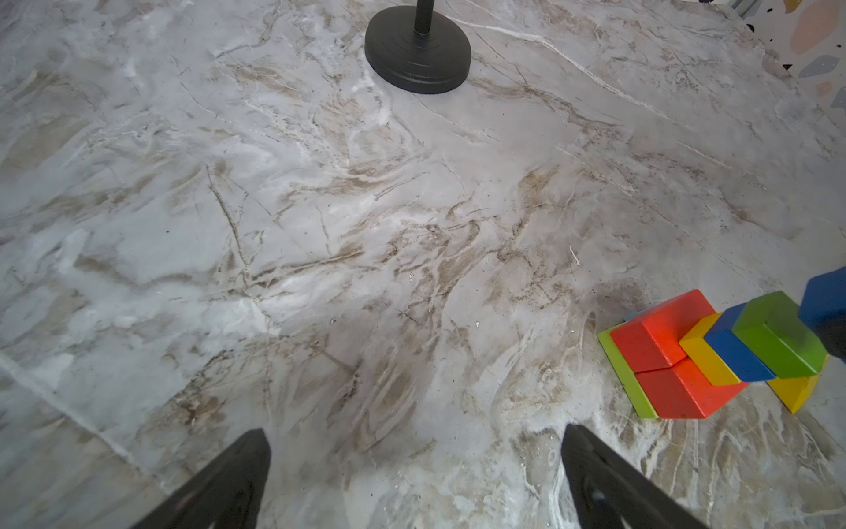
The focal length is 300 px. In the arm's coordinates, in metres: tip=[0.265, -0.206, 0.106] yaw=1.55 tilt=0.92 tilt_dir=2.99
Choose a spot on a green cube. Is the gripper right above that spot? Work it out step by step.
Green cube: at (771, 329)
Spot straight below the gripper: (387, 440)
Gap right in the picture ≈ 0.178 m
Gap up in the picture ≈ 0.046 m
Picture right, in the arm's axes = (cos(yaw), sin(yaw)) = (cos(1.55), sin(1.55)) = (0.021, 1.000)
Picture up, in the arm's axes = (-sin(yaw), cos(yaw)) = (-1.000, 0.021)
Move = gap right · picture right + gap up · picture up = 0.178 · (0.021, 1.000) + 0.046 · (-1.000, 0.021) = (-0.042, 0.179) m
Target = tip + move = (0.265, -0.206) + (-0.042, 0.179) = (0.223, -0.027) m
Length of the move = √((-0.042)² + 0.179²) = 0.184 m
Lined up (within 0.02 m)? 0.184 ≥ 0.02, so no
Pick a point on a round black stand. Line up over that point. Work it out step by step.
Round black stand: at (415, 42)
Spot straight below the gripper: (387, 440)
Gap right in the picture ≈ 0.014 m
Gap up in the picture ≈ 0.336 m
Picture right, in the arm's axes = (cos(yaw), sin(yaw)) = (cos(1.55), sin(1.55)) = (0.021, 1.000)
Picture up, in the arm's axes = (-sin(yaw), cos(yaw)) = (-1.000, 0.021)
Move = gap right · picture right + gap up · picture up = 0.014 · (0.021, 1.000) + 0.336 · (-1.000, 0.021) = (-0.336, 0.021) m
Target = tip + move = (0.265, -0.206) + (-0.336, 0.021) = (-0.071, -0.185) m
Length of the move = √((-0.336)² + 0.021²) = 0.337 m
Lined up before moving (within 0.02 m)? 0.337 ≥ 0.02, so no
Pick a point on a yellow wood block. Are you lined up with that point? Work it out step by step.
Yellow wood block: at (703, 355)
Spot straight below the gripper: (387, 440)
Gap right in the picture ≈ 0.182 m
Gap up in the picture ≈ 0.041 m
Picture right, in the arm's axes = (cos(yaw), sin(yaw)) = (cos(1.55), sin(1.55)) = (0.021, 1.000)
Picture up, in the arm's axes = (-sin(yaw), cos(yaw)) = (-1.000, 0.021)
Move = gap right · picture right + gap up · picture up = 0.182 · (0.021, 1.000) + 0.041 · (-1.000, 0.021) = (-0.037, 0.183) m
Target = tip + move = (0.265, -0.206) + (-0.037, 0.183) = (0.228, -0.023) m
Length of the move = √((-0.037)² + 0.183²) = 0.187 m
Lined up (within 0.02 m)? 0.187 ≥ 0.02, so no
